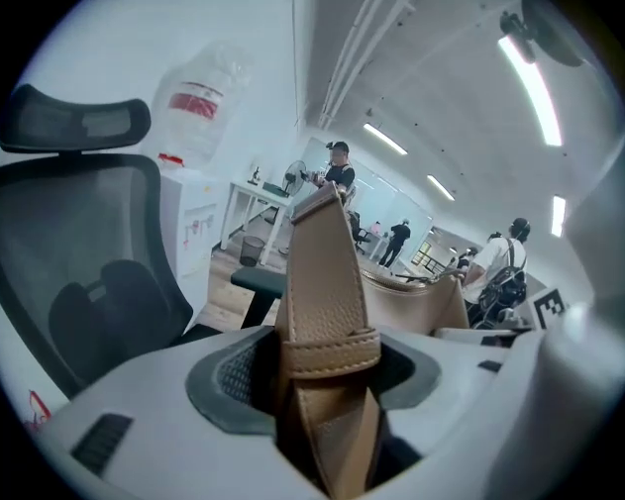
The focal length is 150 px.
<question>Find a light tan strap and give the pixel. (Use n/a if it's out of view.)</question>
<answer>(328, 322)</answer>
<question>Compared with pixel (418, 246), is pixel (280, 209) farther from the camera?</question>
<answer>No.</answer>
<question>Could you work out the distance between pixel (223, 145) and pixel (252, 262) in feet? Roughly is fine. Just the number.</question>
<answer>4</answer>
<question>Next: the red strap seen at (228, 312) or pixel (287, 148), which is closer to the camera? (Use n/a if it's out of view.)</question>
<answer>n/a</answer>
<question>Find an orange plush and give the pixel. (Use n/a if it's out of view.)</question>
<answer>n/a</answer>
